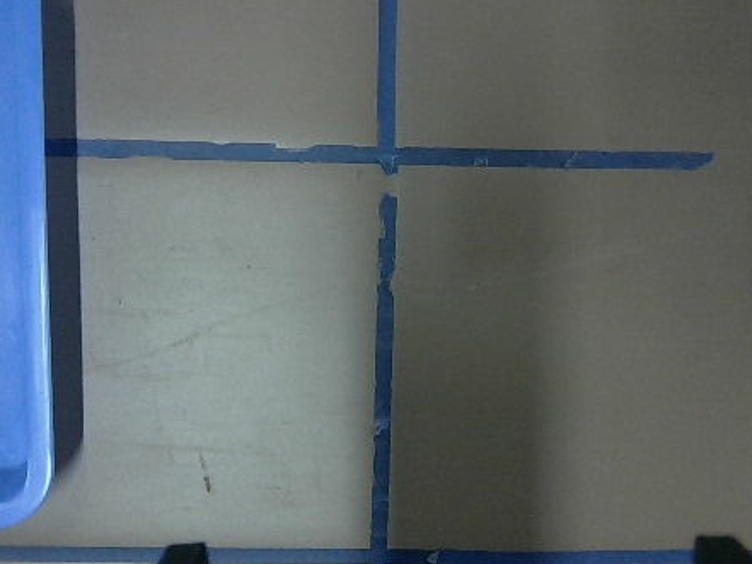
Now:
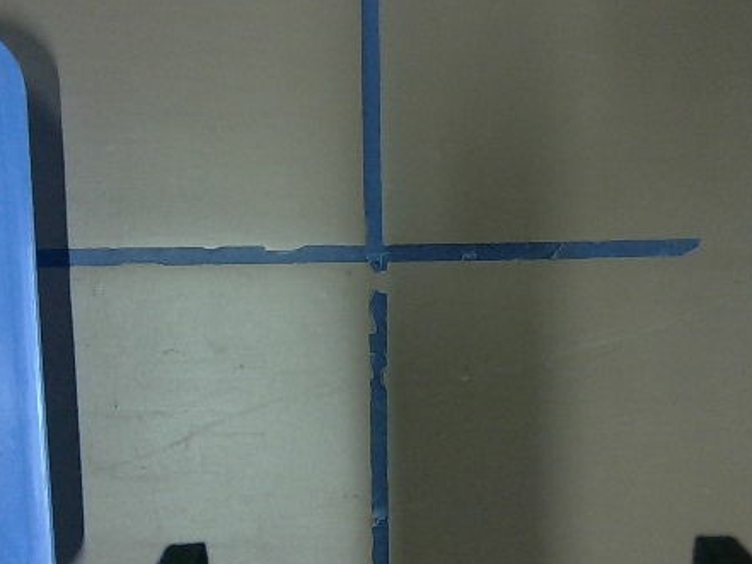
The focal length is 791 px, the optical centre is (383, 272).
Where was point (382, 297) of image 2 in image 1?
[393, 200]
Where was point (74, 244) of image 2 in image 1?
[82, 134]
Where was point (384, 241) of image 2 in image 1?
[396, 143]
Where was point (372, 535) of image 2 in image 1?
[374, 445]
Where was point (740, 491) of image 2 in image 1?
[745, 412]
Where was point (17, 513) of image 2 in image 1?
[16, 409]
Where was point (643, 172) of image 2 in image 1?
[660, 83]
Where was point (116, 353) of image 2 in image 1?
[122, 248]
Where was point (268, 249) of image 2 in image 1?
[279, 147]
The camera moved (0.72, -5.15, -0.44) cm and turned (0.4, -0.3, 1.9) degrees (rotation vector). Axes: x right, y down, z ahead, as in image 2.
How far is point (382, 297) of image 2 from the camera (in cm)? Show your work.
In image 1: (393, 200)
Lens distortion: small
With the camera's turn undone = (393, 200) rotated by (-0.4, 0.3, -1.9) degrees = (395, 205)
Disparity in y = 205 - 297 = -92 px
Pixels from centre = 205 - 272 = -67 px
Depth = (focal length · move down - pixels from centre · move ahead) / disparity = (791 · (-5.15) - (-67) · (-0.44)) / (-92) = (-4073.65 - 29.48) / (-92) = -4103.13 / (-92) = 44.6 cm
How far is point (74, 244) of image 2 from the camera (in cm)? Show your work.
In image 1: (82, 134)
Lens distortion: small
With the camera's turn undone = (82, 134) rotated by (-0.4, 0.3, -1.9) degrees = (83, 150)
Disparity in y = 150 - 244 = -94 px
Pixels from centre = 150 - 272 = -122 px
Depth = (focal length · move down - pixels from centre · move ahead) / disparity = (791 · (-5.15) - (-122) · (-0.44)) / (-94) = (-4073.65 - 53.68) / (-94) = -4127.33 / (-94) = 43.9 cm
